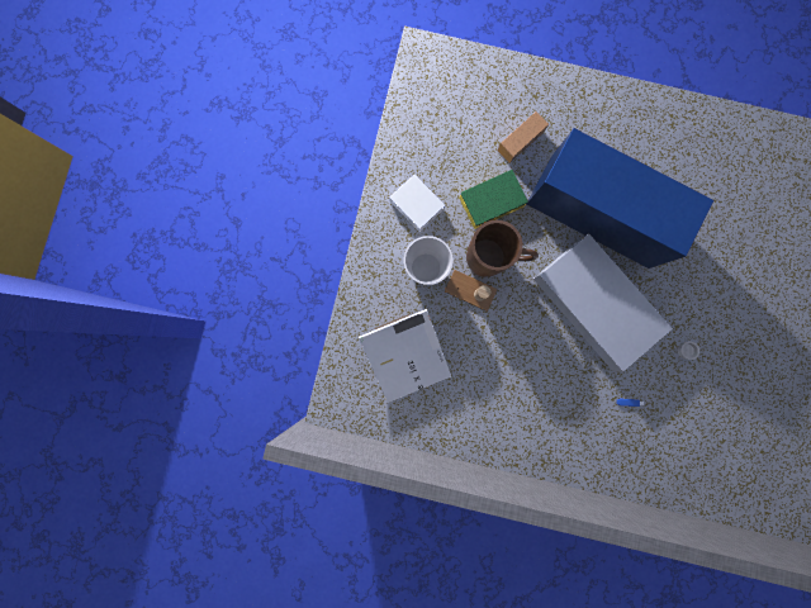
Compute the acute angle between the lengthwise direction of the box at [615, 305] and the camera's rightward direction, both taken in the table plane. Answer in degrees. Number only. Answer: 50
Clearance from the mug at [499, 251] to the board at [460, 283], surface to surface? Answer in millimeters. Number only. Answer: 9
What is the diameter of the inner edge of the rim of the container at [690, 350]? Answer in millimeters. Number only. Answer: 26
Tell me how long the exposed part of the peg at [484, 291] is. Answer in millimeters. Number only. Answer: 47
